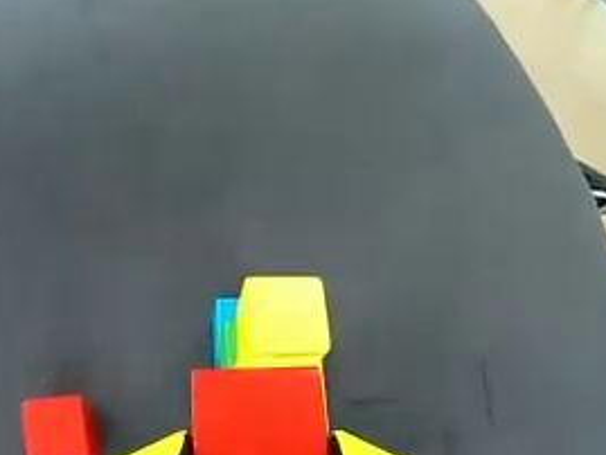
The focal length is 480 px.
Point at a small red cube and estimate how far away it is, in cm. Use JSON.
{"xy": [61, 438], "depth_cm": 19.0}
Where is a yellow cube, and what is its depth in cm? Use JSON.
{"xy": [280, 309], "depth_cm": 17.4}
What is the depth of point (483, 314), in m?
0.293
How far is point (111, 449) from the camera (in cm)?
21.8
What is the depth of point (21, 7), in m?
0.382
